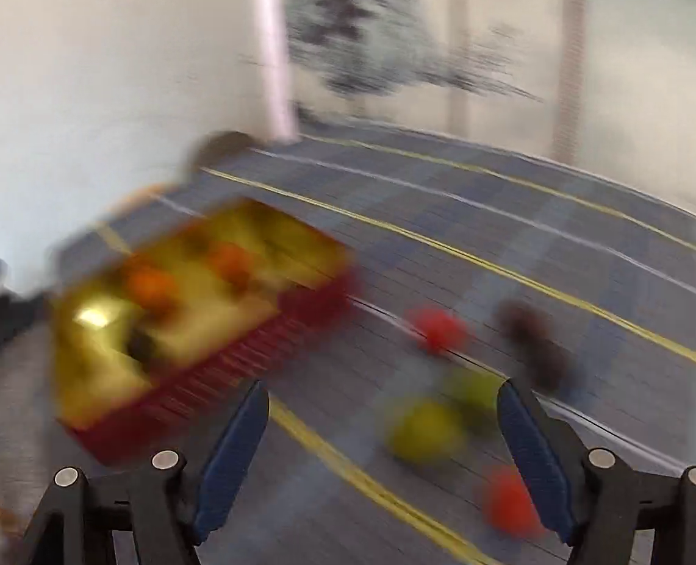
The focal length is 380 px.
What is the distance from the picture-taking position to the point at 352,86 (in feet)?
4.762

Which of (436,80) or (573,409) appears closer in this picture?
(573,409)

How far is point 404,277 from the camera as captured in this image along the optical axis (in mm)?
324

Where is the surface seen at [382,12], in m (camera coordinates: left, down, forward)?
(-0.105, -1.016, 1.143)

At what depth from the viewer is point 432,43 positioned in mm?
1093

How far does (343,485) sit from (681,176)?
3.031ft

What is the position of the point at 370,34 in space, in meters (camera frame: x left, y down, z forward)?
(-0.066, -0.971, 1.238)

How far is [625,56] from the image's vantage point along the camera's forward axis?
0.546 m

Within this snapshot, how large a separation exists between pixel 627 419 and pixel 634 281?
6.53 inches

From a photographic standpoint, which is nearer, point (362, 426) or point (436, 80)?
point (362, 426)

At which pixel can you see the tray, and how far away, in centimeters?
(236,365), 22.9 centimeters

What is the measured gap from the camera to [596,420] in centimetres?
18.4

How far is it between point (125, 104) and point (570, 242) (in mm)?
1750

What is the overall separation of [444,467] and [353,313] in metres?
0.141

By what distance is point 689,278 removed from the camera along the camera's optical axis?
0.895ft

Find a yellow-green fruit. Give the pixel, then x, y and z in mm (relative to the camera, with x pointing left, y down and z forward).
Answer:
(426, 428), at (-38, 72, 172)

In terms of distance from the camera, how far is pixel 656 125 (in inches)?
22.55

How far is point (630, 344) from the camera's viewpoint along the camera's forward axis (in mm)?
226

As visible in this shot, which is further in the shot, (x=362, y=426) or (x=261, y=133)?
(x=261, y=133)
